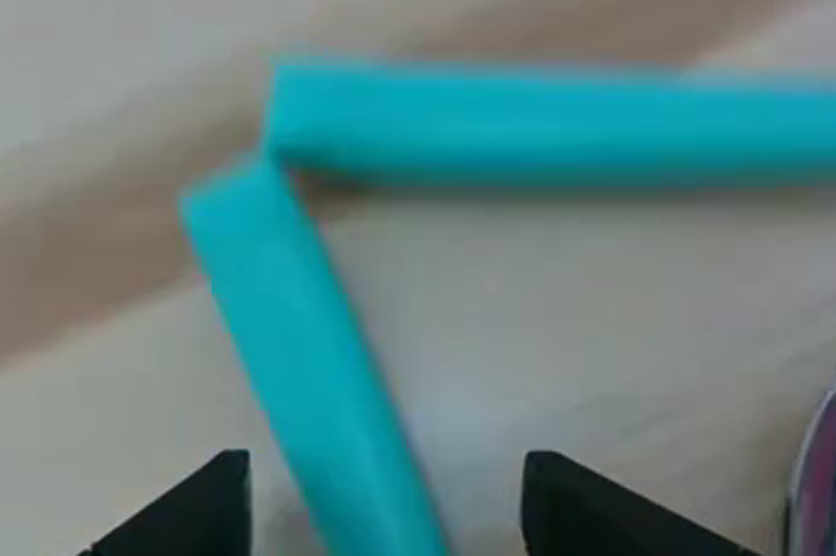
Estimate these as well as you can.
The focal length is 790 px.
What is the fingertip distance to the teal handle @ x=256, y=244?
I'd put it at 1.8 inches.
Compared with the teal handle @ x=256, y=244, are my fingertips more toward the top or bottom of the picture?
The fingertips are nearer the bottom of the picture than the teal handle @ x=256, y=244.
